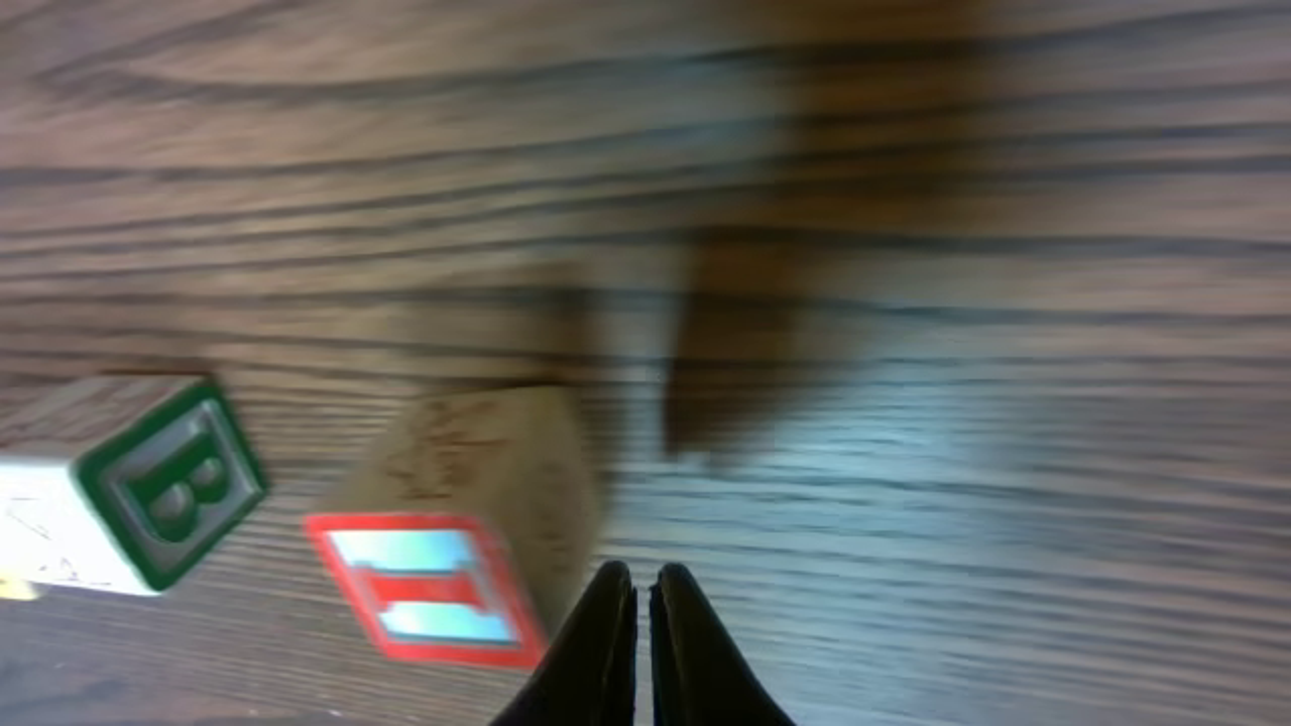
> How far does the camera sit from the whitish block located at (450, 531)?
Approximately 3.3 in.
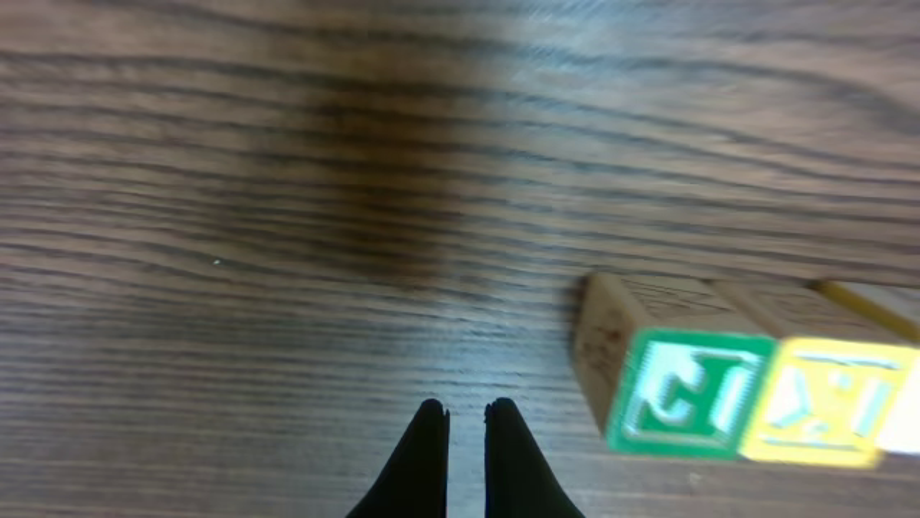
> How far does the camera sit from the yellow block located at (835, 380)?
Approximately 3.6 in.
